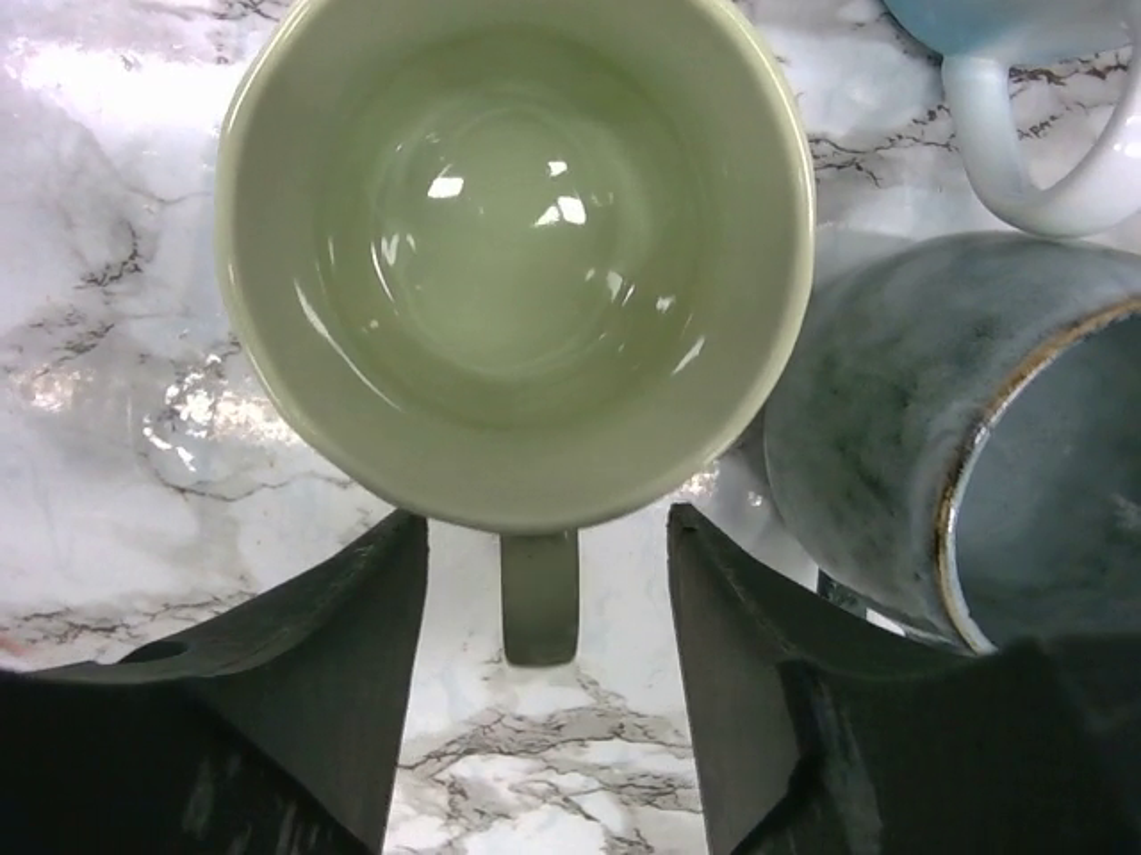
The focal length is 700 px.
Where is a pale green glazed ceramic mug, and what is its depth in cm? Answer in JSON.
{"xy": [517, 232], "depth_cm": 16.4}
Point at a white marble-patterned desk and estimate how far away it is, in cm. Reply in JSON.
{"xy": [107, 410], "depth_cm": 18.4}
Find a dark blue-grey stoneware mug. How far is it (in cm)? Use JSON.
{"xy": [927, 410], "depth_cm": 12.8}
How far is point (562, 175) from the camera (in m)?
0.160
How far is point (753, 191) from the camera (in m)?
0.113
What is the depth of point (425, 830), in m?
0.234
